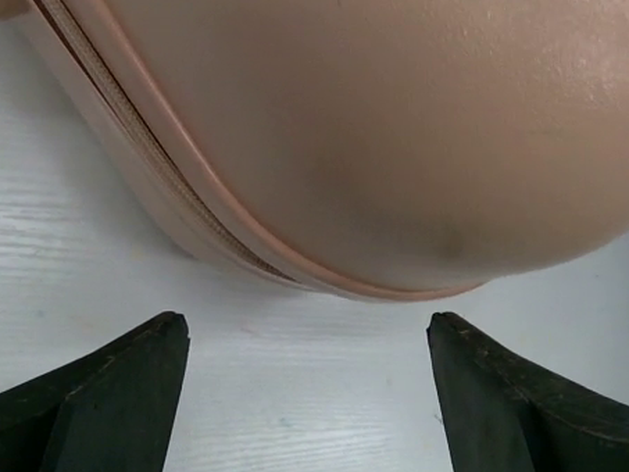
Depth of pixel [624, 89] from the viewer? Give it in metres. roughly 0.124 meters
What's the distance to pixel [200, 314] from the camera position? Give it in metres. roughly 0.276 meters
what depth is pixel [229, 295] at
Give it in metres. roughly 0.284 meters
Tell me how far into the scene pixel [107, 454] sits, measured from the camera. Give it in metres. roughly 0.094 meters
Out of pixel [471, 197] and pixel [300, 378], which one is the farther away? pixel [300, 378]
